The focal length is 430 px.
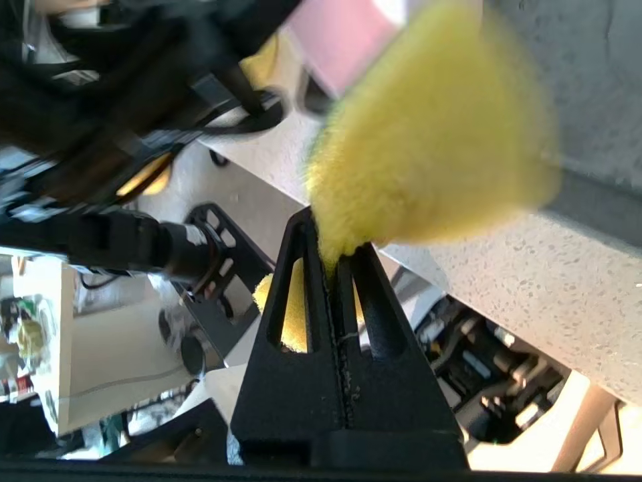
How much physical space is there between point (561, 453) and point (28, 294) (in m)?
1.736

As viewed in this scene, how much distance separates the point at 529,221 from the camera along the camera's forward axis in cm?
35.2

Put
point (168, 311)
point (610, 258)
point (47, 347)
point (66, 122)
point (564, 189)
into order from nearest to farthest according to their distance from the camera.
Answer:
point (66, 122) < point (610, 258) < point (564, 189) < point (47, 347) < point (168, 311)

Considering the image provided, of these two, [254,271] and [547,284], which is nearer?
[547,284]

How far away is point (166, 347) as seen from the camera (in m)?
1.983

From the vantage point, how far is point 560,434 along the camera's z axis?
0.954 m

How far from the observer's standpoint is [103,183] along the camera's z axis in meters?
0.243

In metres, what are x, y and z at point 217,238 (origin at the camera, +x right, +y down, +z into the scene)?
(-0.161, -0.004, 0.651)

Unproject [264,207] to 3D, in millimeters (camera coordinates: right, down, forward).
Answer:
(-255, -148, 1903)

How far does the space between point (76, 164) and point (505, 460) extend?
1.147 meters

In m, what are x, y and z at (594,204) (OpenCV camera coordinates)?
(0.244, -0.033, 0.406)

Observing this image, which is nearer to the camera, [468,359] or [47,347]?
[468,359]

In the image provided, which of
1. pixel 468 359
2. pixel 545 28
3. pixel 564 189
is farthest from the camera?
pixel 468 359

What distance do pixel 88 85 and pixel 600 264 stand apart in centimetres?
35.2

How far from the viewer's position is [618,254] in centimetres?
31.7

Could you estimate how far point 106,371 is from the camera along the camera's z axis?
1.653m

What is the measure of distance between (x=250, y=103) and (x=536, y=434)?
104.9 centimetres

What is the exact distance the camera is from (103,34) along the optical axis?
0.200 m

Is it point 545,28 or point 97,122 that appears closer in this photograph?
point 97,122

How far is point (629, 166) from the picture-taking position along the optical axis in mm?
471

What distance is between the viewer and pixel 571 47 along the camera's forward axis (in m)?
0.506

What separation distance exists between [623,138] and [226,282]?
1.680 feet

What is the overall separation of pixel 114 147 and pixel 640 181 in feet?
1.638
